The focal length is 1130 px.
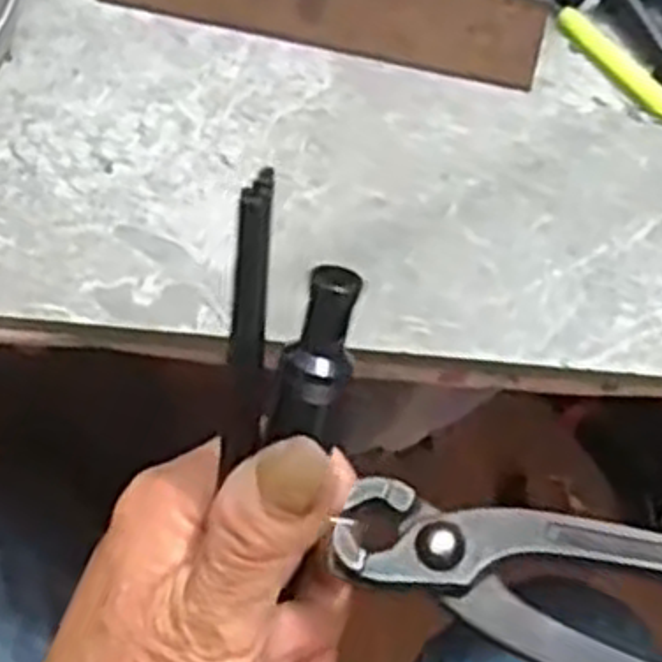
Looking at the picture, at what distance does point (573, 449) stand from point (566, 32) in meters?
0.854

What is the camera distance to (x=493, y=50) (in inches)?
17.52

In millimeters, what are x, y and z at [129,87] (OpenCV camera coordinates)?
(-82, -99, 446)

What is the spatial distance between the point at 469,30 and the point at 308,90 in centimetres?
6.7

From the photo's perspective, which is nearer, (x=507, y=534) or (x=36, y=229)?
(x=507, y=534)

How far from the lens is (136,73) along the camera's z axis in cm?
45.0

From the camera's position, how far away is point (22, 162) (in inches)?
16.86

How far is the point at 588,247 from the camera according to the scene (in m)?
0.428

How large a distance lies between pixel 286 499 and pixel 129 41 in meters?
0.263

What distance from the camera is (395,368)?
1.377 feet

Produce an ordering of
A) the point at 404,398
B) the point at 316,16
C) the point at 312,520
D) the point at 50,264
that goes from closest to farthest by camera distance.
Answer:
1. the point at 312,520
2. the point at 50,264
3. the point at 316,16
4. the point at 404,398

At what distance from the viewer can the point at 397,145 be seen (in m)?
0.441

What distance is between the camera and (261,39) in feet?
1.516

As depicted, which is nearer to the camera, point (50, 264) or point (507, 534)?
point (507, 534)

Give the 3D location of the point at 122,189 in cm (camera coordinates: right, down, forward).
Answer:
(-8.0, -5.5, 42.5)

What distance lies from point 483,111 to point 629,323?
103 mm

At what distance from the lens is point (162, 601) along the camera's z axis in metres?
0.277

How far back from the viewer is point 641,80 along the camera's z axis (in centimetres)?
45.6

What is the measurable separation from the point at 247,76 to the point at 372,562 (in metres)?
0.239

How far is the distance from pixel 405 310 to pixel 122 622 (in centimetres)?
17.2

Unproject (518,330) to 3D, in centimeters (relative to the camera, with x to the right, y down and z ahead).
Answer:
(6.7, -0.1, 41.0)

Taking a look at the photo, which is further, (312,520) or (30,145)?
(30,145)

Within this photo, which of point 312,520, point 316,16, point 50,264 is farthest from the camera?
point 316,16
